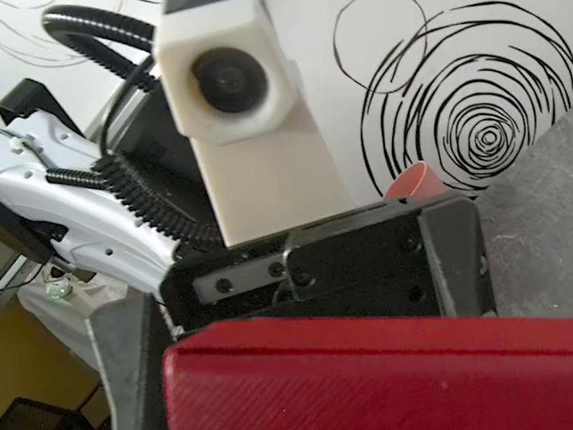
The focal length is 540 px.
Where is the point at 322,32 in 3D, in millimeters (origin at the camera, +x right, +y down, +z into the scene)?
(52, -210, 701)

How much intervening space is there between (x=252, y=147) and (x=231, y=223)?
0.102 ft

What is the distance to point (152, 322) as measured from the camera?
0.181 meters

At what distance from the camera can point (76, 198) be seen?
15.97 inches

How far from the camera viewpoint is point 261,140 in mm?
190

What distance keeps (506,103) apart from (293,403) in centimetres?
70.6

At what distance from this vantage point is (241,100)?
17.6cm

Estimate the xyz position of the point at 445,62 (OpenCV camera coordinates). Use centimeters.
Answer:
(20.9, -18.6, 68.7)

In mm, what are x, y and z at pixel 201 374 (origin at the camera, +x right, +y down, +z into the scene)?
(-11, 20, 76)

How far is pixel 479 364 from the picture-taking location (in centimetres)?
6.7

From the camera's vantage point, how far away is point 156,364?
17.2 centimetres

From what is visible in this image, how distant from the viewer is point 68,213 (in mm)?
417

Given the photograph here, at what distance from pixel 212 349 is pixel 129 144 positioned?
7.90 inches

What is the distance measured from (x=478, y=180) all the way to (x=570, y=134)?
0.586 ft

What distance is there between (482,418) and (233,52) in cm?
12.9

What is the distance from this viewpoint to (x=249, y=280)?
21.0 centimetres

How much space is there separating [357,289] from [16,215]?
337mm

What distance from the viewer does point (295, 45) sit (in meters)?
0.713
